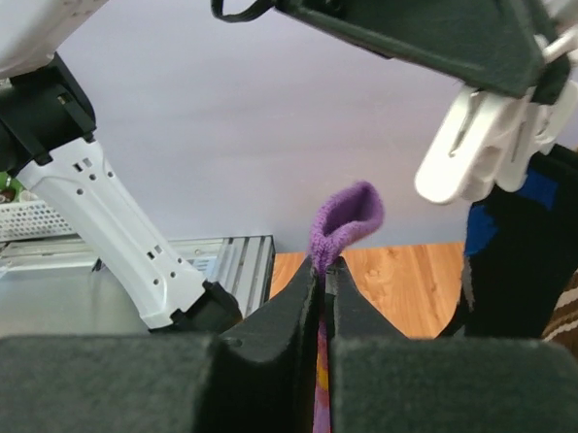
Prompt: Is the pixel column number of the white clip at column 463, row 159 higher than that of the image's centre column?
Response: yes

Prompt: Say someone nudges the white clip straight away from the middle of the picture. Would it slide left or right?
Response: right

Prompt: Suppose scene points in front of the lens get negative z values. Which object's z is the maximum of the two, the black sock at column 534, row 223 or the white clip?
Response: the white clip

